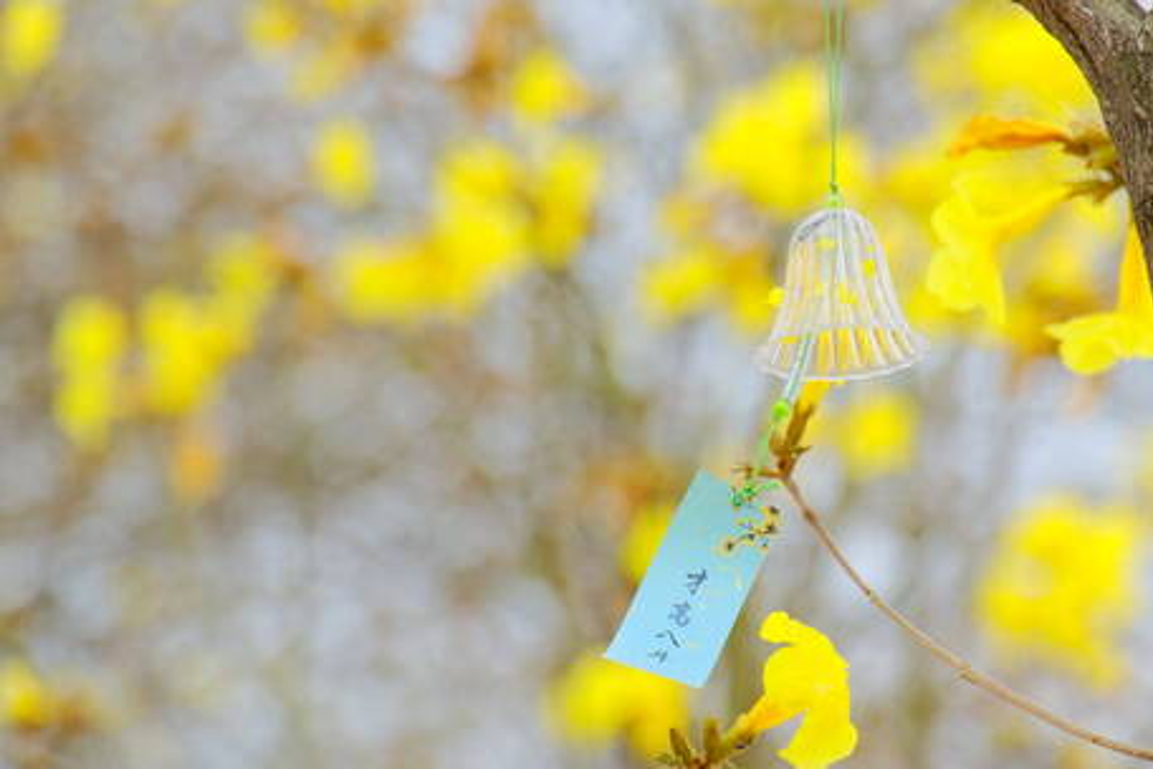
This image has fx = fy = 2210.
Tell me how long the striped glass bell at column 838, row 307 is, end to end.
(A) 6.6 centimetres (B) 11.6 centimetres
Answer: A
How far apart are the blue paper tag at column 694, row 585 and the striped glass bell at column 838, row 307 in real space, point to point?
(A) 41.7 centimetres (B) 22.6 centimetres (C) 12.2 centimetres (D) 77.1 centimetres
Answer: C
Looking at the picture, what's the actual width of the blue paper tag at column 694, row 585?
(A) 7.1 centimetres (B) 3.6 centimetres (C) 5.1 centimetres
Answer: B
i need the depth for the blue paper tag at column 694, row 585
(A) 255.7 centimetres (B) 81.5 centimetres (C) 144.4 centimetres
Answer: B
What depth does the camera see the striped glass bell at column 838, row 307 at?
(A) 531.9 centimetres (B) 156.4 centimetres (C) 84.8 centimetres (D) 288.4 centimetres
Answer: C
